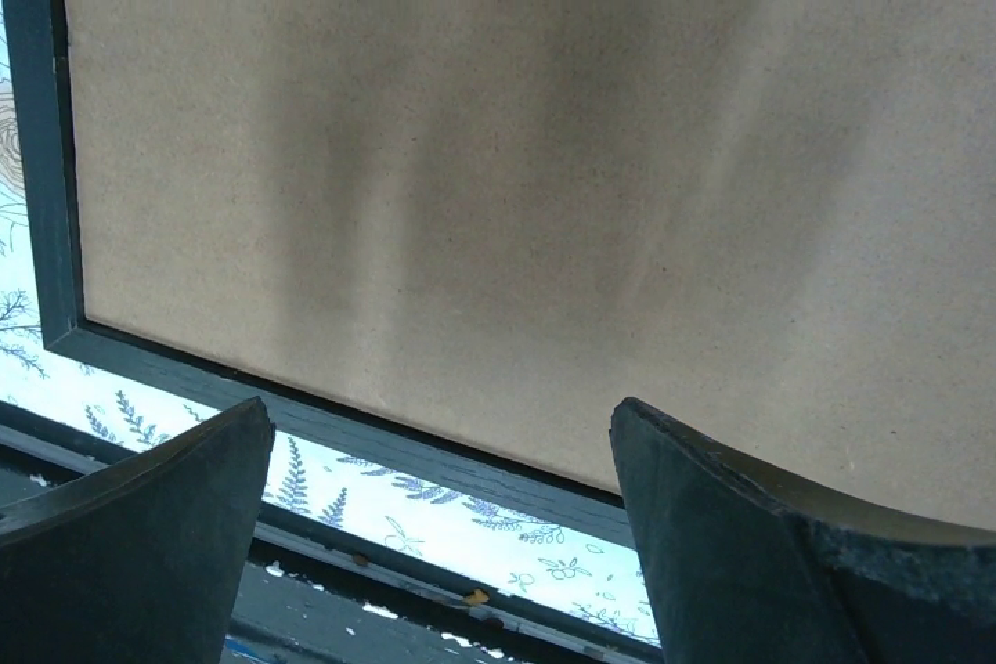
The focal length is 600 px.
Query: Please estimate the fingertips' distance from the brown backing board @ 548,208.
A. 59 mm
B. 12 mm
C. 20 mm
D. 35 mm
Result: A.
